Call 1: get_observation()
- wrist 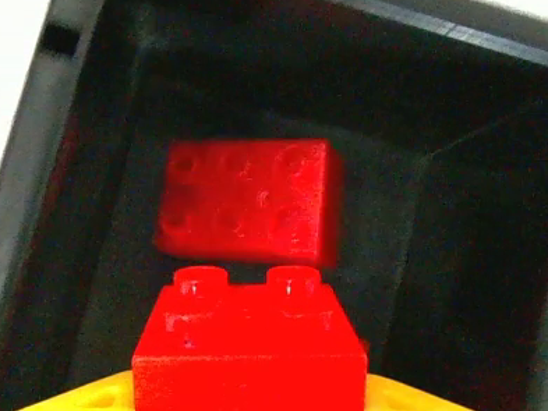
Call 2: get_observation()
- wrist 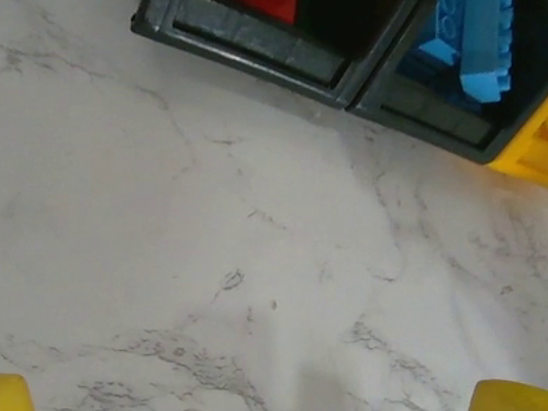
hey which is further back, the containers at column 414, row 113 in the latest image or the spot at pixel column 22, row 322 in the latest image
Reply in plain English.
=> The containers at column 414, row 113 in the latest image is more distant.
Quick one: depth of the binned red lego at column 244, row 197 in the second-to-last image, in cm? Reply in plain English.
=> Close to 15.5 cm.
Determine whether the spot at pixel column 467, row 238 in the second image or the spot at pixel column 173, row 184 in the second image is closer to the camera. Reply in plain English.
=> I'd say the spot at pixel column 173, row 184 in the second image.
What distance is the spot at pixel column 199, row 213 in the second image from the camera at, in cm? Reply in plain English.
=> Estimated at 26.6 cm.
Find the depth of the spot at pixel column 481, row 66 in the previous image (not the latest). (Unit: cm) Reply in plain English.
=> Around 12.5 cm.
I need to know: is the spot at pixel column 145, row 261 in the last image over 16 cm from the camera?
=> yep
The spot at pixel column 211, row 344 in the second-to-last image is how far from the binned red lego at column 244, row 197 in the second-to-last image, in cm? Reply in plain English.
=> About 8.8 cm, straight-line.
